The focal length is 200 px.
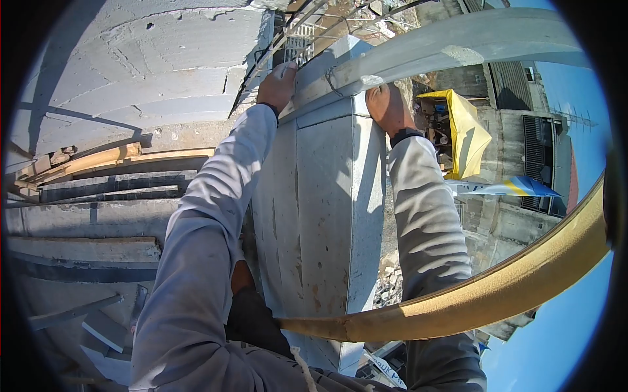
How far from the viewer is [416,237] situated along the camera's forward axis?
240mm

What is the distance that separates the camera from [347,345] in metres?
0.380

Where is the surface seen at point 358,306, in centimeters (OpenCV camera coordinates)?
(8.9, 21.3, 35.6)

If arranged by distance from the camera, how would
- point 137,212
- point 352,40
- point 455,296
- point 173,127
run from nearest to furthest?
point 455,296
point 352,40
point 137,212
point 173,127

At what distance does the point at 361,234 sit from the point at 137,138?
3.567ft

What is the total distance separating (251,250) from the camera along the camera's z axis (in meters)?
1.072

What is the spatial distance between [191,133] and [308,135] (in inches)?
29.70

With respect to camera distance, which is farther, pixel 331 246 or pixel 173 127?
pixel 173 127

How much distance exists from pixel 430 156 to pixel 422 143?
0.021 meters

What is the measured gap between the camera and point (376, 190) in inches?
12.52

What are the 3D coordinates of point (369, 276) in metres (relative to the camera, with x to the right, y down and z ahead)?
(0.104, 0.144, 0.352)

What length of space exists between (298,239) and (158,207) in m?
0.566

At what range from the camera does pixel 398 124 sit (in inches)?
9.80

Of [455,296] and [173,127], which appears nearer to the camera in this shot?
[455,296]

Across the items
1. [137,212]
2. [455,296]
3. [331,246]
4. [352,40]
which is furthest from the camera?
[137,212]

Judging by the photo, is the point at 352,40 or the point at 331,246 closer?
the point at 352,40

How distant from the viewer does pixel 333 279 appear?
1.230 feet

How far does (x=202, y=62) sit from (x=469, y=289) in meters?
0.513

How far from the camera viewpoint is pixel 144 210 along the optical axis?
568mm

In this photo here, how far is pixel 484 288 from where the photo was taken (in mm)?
97

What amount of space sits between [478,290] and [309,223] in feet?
1.184

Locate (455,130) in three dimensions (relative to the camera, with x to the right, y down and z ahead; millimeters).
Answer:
(5071, -2502, 5610)

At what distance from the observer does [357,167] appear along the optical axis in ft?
0.949
